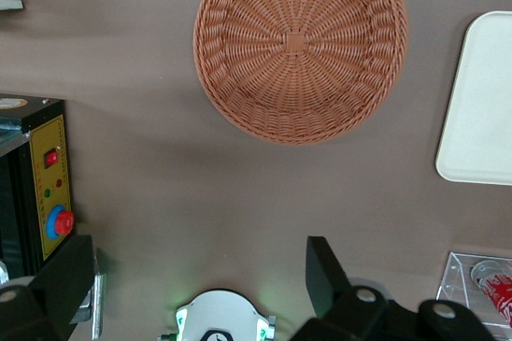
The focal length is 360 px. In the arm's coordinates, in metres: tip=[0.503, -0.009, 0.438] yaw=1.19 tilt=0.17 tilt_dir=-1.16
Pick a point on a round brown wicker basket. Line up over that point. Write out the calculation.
Round brown wicker basket: at (300, 31)
Spot straight below the gripper: (251, 82)
Error right in the image ≈ 0.072 m
Error up in the image ≈ 0.077 m
Image right, in the arm's axes = (cos(yaw), sin(yaw)) = (cos(1.19), sin(1.19)) = (0.372, 0.928)
Image up, in the arm's axes = (-sin(yaw), cos(yaw)) = (-0.928, 0.372)
Move = error right × image right + error up × image up = 0.072 × (0.372, 0.928) + 0.077 × (-0.928, 0.372) = (-0.045, 0.095) m
Target = tip + move = (0.503, -0.009) + (-0.045, 0.095) = (0.458, 0.086) m
Distance to move = √((-0.045)² + 0.095²) = 0.105 m
Lined up to begin with (within 0.02 m)? 0.105 ≥ 0.02, so no
